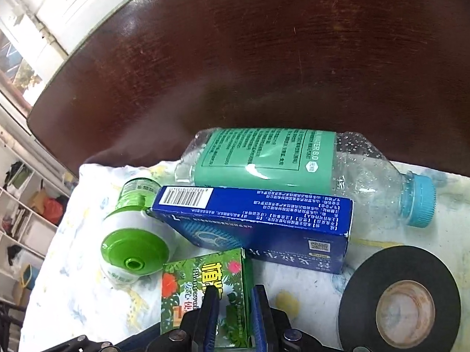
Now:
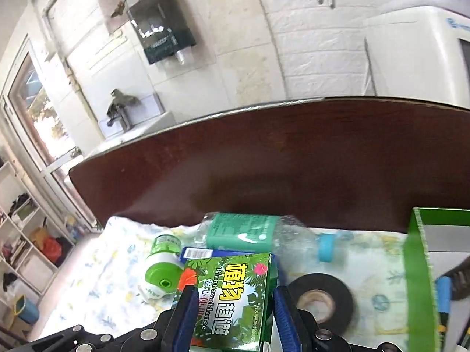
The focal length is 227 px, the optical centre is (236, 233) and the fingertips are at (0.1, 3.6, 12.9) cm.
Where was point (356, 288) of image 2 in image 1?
[453, 271]
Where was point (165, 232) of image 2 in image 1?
[139, 174]
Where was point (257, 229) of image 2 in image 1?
[298, 152]
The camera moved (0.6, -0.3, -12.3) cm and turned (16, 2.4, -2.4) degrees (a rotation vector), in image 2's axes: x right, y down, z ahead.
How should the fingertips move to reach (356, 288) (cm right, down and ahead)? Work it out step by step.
Same point in image 1: (453, 271)
Lens distortion: too large to triangulate
Depth ≈ 20.9 cm
Right of the camera ≈ 12.5 cm
Down from the camera ≈ 5.7 cm
From the fingertips = (right, down, depth) - fingertips = (12.5, 5.7, 20.9) - (0.1, 3.6, 12.9) = (12.4, 2.1, 8.0) cm
Would the fingertips close on that exact spot? no
